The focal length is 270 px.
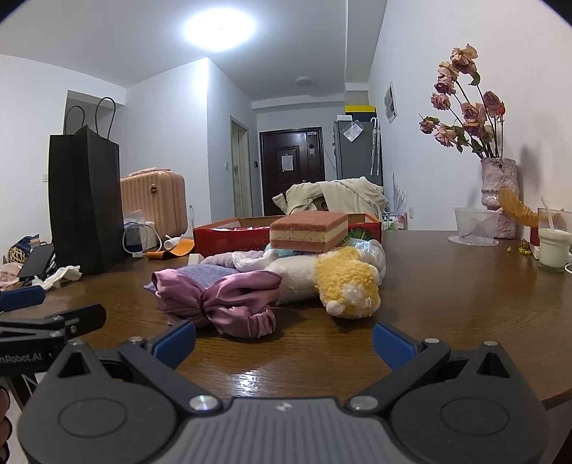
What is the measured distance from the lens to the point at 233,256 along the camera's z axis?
34.5 centimetres

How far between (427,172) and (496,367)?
5.759 ft

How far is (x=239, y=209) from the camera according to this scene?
4256 millimetres

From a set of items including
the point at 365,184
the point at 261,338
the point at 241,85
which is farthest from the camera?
the point at 241,85

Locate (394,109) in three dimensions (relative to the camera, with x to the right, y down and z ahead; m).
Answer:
(0.970, -1.129, 2.150)

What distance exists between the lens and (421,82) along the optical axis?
137.4 cm

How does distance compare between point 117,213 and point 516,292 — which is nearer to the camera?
point 516,292

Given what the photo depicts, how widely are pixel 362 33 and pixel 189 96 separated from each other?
83.15 inches

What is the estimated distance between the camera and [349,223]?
0.647 m

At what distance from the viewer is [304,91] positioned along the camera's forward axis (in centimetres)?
431.7

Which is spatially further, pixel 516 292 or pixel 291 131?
pixel 291 131

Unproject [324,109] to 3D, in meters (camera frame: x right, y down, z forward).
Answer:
(0.705, -2.315, 4.726)

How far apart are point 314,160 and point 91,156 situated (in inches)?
185.38

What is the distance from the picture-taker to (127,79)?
283.9 centimetres

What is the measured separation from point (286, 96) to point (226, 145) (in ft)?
5.920

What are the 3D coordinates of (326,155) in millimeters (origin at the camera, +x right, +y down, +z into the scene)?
(745, -1421, 4879)

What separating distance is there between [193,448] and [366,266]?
22.7cm

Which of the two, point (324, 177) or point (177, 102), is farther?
point (324, 177)

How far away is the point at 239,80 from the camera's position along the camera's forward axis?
3.679 meters

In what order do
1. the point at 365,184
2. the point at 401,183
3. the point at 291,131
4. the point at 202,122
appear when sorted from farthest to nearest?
the point at 291,131 → the point at 202,122 → the point at 401,183 → the point at 365,184

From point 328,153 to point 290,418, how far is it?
509.9cm

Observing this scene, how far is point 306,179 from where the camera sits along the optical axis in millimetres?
5006

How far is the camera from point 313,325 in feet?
0.794
